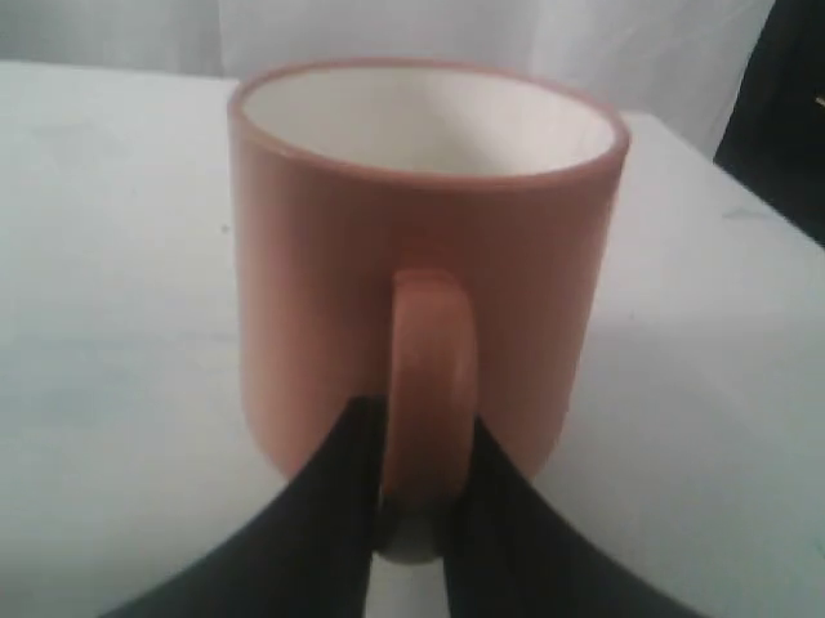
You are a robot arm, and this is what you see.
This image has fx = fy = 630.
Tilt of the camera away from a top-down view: 55 deg
